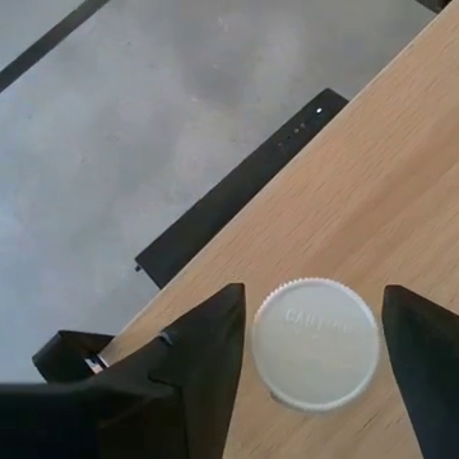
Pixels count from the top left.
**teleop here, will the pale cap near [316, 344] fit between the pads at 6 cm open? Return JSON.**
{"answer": true}

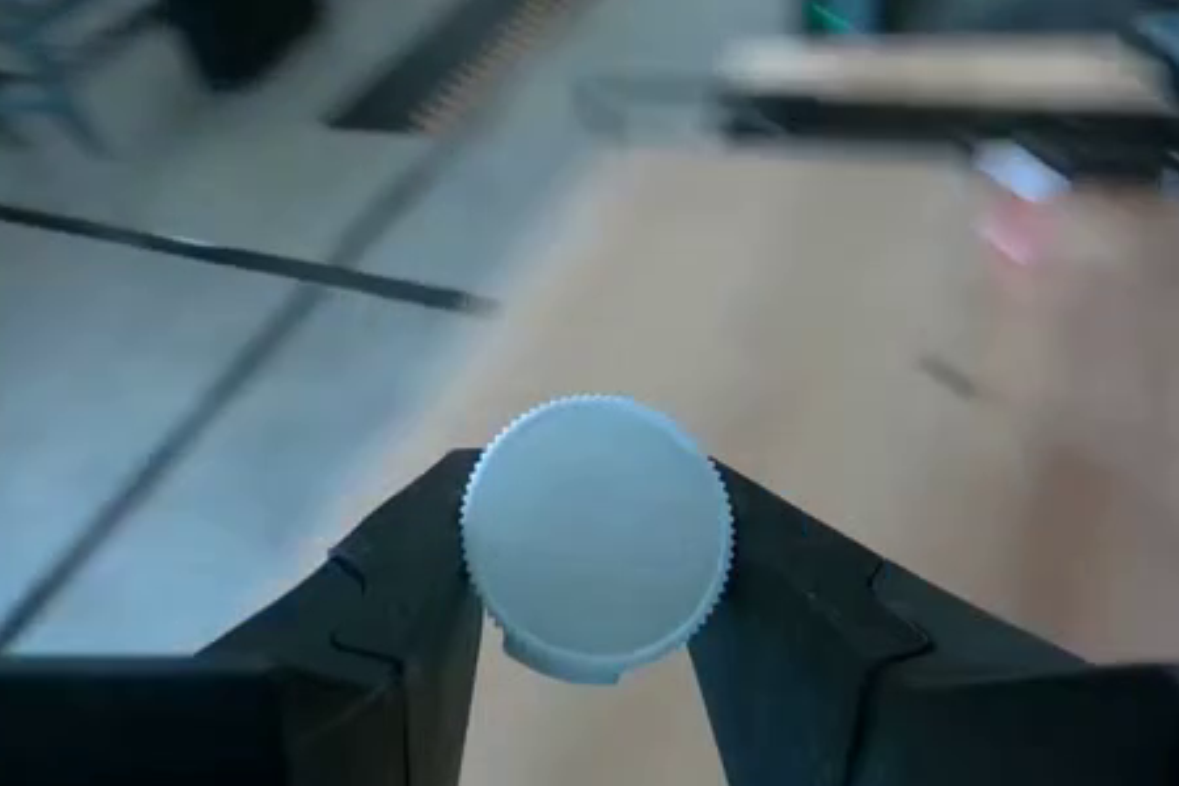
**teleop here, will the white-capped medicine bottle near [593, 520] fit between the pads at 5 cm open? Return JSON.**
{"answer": true}

